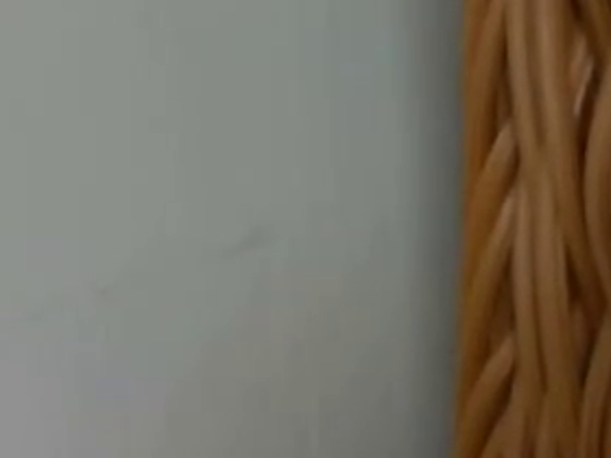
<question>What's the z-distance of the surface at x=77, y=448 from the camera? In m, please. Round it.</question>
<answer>0.15 meters</answer>
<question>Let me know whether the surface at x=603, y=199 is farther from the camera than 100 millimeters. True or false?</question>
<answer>True</answer>
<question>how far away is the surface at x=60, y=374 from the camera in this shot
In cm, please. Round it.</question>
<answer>15 centimeters</answer>
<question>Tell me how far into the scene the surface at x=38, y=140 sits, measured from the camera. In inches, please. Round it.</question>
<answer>6 inches</answer>
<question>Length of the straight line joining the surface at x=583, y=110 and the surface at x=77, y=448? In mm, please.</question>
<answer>66 millimeters</answer>
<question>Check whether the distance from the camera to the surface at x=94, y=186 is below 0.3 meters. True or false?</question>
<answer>True</answer>
